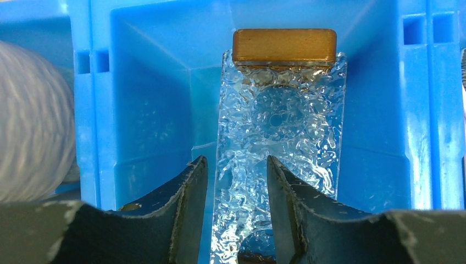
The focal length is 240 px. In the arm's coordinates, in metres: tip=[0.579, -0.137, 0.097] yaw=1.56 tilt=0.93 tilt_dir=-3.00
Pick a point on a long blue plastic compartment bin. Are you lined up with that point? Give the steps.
Long blue plastic compartment bin: pixel (141, 47)
Spot straight below the gripper: (238, 162)
Gap right in the image ≈ -0.054 m
Gap up in the image ≈ 0.069 m
Image right, in the arm's axes = (cos(yaw), sin(yaw)) = (cos(1.56), sin(1.56)) = (0.011, 1.000)
Image up, in the arm's axes = (-sin(yaw), cos(yaw)) = (-1.000, 0.011)
Move = gap right · image right + gap up · image up = -0.054 · (0.011, 1.000) + 0.069 · (-1.000, 0.011) = (-0.070, -0.053) m
Goal = tip + move = (0.579, -0.137) + (-0.070, -0.053) = (0.509, -0.190) m
Distance to move = √((-0.070)² + (-0.053)²) = 0.088 m
Lined up (within 0.02 m)? 0.088 ≥ 0.02, so no
